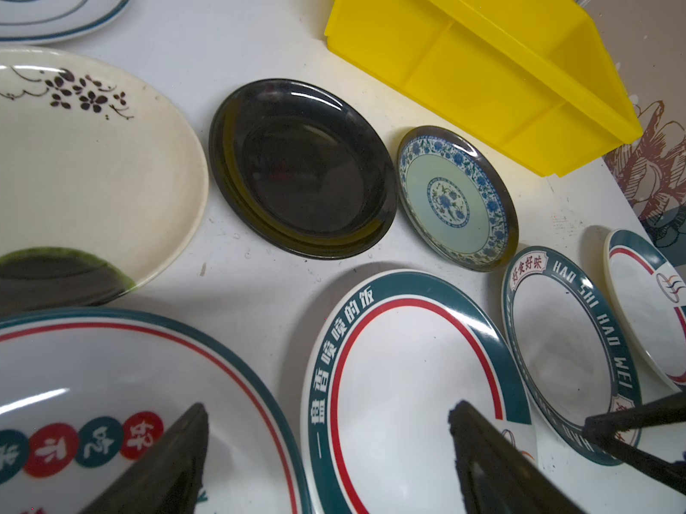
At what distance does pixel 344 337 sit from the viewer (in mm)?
189

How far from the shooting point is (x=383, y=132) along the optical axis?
11.68 inches

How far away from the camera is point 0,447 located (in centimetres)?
11.0

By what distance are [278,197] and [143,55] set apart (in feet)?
0.471

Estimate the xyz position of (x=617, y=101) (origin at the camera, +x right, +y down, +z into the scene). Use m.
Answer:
(0.322, -0.172, 0.354)

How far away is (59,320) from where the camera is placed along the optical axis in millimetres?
120

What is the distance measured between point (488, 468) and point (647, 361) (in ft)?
1.251

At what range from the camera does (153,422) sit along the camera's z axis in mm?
135

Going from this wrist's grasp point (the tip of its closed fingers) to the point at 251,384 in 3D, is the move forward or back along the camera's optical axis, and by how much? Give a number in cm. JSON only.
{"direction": "forward", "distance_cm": 5.2}

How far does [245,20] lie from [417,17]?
161 millimetres

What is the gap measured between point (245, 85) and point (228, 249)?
12.3 centimetres

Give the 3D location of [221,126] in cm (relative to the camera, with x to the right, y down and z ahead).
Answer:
(-8.5, -8.5, 19.4)

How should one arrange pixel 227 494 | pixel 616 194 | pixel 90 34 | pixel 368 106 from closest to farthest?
pixel 227 494 → pixel 90 34 → pixel 368 106 → pixel 616 194

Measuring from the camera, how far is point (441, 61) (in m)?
0.294

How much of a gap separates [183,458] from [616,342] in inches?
16.25

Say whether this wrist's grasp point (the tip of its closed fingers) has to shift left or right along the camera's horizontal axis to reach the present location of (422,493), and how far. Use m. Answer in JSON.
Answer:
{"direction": "right", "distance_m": 0.056}

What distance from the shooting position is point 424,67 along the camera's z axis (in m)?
0.303

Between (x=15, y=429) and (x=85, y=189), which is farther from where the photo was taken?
(x=85, y=189)

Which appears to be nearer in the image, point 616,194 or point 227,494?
point 227,494

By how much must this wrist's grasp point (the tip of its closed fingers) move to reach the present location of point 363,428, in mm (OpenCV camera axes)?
(18, 52, 91)

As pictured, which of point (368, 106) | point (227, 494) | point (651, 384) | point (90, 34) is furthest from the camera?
point (651, 384)

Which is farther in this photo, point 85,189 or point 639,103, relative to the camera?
point 639,103

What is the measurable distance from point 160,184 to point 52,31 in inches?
4.65

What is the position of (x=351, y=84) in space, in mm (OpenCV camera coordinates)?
(8, -170, 301)

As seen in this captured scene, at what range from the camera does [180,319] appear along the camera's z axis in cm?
16.0

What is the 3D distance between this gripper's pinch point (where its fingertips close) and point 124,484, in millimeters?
54

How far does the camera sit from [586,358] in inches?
12.07
